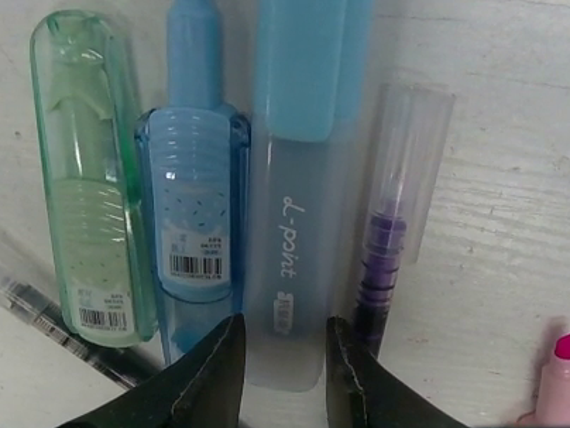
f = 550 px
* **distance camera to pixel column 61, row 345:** 0.17 metres
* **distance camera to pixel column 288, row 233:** 0.13 metres
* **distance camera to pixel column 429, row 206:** 0.14 metres
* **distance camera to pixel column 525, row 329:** 0.15 metres
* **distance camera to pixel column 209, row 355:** 0.11 metres
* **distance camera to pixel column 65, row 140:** 0.13 metres
